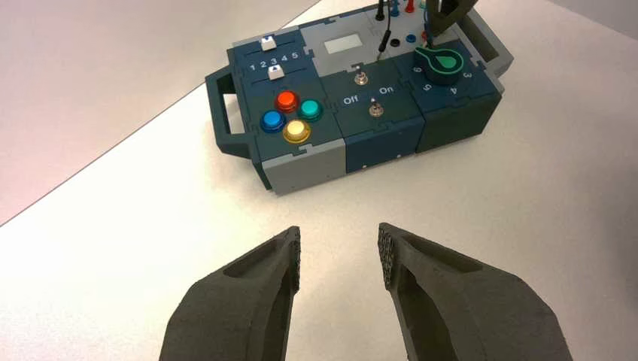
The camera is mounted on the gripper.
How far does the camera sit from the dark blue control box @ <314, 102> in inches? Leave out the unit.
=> 15.6
